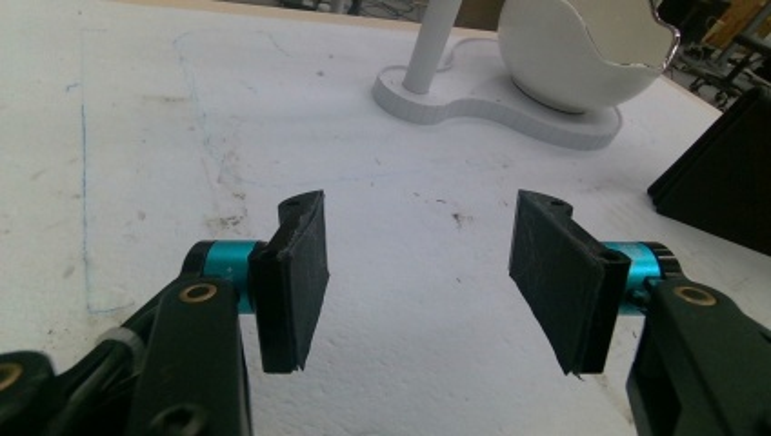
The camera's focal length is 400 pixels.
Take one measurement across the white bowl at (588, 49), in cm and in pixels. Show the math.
Actual size ≈ 12.7 cm
Edges: (502, 56), (671, 56)
Apparent size = 671 − 502 = 169 px
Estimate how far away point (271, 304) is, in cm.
7.3
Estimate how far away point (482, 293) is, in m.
0.19
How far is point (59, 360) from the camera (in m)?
0.12
